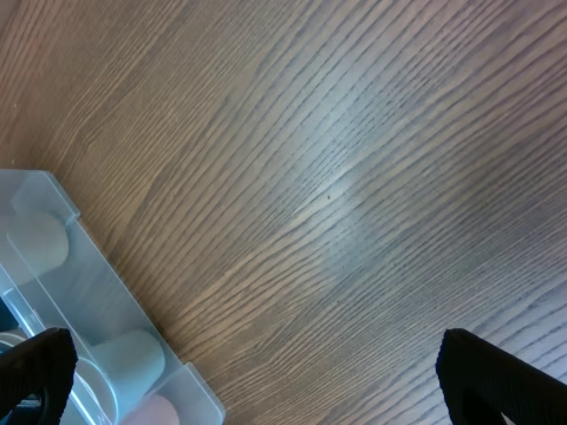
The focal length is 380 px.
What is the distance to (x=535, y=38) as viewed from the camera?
27.6cm

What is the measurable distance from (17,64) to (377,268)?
0.442m

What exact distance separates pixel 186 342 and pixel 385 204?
0.822ft

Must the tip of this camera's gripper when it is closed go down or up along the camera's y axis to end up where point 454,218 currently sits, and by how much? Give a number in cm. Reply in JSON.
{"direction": "up", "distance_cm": 2.9}

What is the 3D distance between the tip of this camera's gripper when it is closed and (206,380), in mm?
349

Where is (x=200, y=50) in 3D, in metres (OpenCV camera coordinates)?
(-0.076, -0.148, 0.343)

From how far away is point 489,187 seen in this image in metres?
0.299

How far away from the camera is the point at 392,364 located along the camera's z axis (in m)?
0.343

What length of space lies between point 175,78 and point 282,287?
0.221 m

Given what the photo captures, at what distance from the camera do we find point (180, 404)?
0.415m

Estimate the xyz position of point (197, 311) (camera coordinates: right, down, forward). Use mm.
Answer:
(-89, 102, 391)

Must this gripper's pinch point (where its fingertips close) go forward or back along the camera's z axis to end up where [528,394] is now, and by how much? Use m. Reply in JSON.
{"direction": "back", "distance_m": 0.026}

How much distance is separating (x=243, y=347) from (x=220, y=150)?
0.196m

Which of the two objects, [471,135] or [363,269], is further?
[363,269]

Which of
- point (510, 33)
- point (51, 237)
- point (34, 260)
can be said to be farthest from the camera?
point (51, 237)

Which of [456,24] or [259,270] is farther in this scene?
[259,270]

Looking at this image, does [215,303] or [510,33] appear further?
[215,303]

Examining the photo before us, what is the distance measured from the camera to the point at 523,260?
30.1 cm

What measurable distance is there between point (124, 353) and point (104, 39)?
30.8cm

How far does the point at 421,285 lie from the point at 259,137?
18.5 centimetres

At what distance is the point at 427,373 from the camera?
0.337 m

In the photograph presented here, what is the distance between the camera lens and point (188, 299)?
1.286 feet

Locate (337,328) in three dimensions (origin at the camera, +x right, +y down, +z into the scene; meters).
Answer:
(0.048, 0.105, 0.352)

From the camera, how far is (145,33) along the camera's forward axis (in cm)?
35.5

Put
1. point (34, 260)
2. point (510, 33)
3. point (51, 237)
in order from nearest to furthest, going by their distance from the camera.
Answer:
point (510, 33) → point (34, 260) → point (51, 237)

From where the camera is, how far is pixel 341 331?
0.351 metres

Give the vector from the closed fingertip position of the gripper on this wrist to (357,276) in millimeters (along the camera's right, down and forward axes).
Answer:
(71, 21, 244)
